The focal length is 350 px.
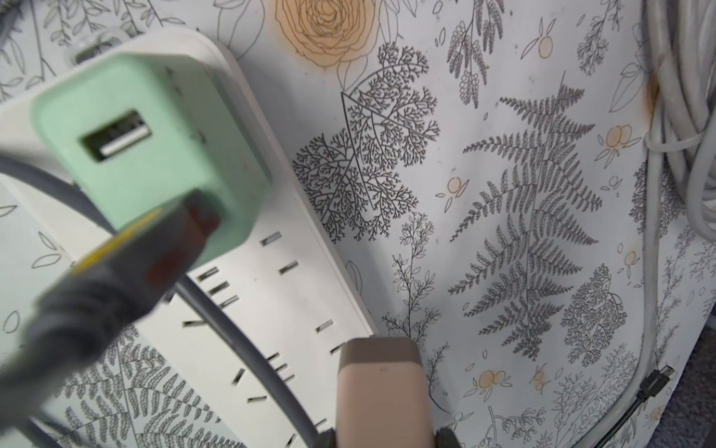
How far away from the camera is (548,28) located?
0.170 m

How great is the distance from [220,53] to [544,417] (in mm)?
293

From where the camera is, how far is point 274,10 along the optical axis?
143 millimetres

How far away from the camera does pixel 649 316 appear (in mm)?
239

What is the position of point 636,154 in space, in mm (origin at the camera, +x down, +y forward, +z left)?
(-39, 202, -168)

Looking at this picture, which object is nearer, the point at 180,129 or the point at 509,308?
the point at 180,129

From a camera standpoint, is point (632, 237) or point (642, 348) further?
point (642, 348)

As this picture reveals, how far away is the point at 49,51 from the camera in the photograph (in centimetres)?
13.2

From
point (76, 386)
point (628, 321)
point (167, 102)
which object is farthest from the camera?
point (628, 321)

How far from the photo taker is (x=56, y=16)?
0.130 m

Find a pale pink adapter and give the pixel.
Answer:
[382, 397]

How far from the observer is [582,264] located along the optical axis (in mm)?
216

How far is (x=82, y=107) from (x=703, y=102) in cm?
24.8

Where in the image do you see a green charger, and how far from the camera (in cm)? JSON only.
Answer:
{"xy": [152, 153], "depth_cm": 7.6}

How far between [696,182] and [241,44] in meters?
0.237

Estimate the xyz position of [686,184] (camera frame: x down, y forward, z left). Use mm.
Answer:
(-21, 193, -192)

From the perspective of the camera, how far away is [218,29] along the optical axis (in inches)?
5.53

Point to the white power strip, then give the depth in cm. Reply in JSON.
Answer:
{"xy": [288, 293], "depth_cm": 14.2}

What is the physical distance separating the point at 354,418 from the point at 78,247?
0.339 ft

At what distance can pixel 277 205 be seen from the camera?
13.2cm
